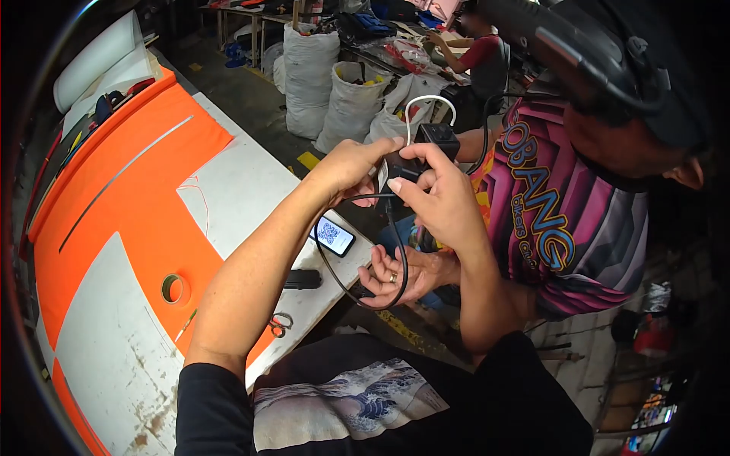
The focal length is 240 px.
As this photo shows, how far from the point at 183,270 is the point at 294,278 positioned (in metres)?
0.34

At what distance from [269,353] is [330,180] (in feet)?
1.56

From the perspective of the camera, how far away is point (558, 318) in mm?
280

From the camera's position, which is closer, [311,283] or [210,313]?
[210,313]

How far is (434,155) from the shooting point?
24.1 centimetres

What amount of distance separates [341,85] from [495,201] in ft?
3.84

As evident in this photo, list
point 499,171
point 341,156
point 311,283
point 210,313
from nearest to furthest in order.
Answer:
point 210,313, point 341,156, point 499,171, point 311,283

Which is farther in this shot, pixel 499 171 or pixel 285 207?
pixel 499 171

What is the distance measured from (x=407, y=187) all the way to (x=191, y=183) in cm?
74.3

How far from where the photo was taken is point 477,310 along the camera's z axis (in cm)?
27.9

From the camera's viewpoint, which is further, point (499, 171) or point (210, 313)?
point (499, 171)

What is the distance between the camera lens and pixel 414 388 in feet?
0.69

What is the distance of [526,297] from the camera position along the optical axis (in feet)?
1.22

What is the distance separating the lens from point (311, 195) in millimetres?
242

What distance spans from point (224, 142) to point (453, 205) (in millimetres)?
831

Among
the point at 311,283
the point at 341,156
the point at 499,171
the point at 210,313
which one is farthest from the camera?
the point at 311,283

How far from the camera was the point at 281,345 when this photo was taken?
0.51 metres

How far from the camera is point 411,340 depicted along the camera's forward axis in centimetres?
136.1

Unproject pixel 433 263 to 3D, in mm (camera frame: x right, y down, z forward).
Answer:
(89, 42, 312)

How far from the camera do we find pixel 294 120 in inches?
61.69

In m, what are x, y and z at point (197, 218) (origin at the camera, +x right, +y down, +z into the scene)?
(-0.522, -0.042, 0.577)

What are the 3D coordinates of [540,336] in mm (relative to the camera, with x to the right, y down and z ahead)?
(1248, 757, 1240)

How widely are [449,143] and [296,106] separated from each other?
1.55 m
